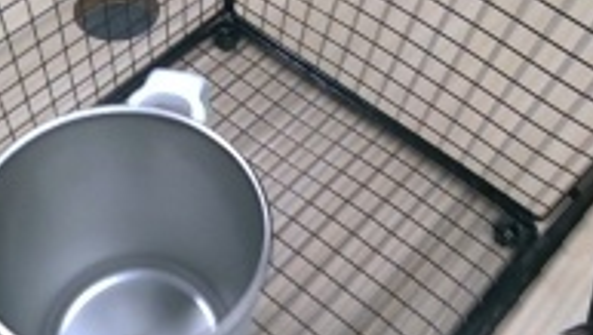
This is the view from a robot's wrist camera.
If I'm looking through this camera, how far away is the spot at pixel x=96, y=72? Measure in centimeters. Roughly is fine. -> 36cm from the camera.
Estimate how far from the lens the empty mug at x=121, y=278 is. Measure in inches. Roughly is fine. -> I'd estimate 11in.
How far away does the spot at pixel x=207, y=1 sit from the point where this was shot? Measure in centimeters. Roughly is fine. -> The depth is 40cm.
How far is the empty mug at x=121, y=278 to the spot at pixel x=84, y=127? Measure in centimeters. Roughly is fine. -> They're about 8cm apart.
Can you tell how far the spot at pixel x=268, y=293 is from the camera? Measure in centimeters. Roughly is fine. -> Estimated at 30cm.
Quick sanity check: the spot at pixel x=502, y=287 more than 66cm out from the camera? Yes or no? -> No.
